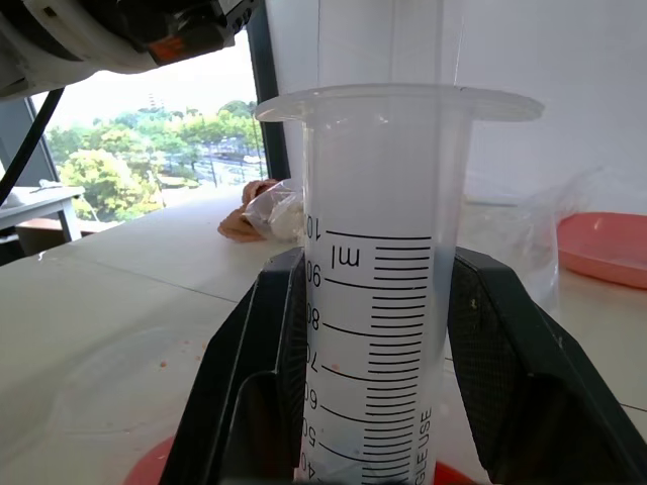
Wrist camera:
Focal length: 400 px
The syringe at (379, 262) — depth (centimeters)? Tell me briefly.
The depth is 7.7cm.
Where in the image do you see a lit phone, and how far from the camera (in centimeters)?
I can't find the lit phone in this picture.
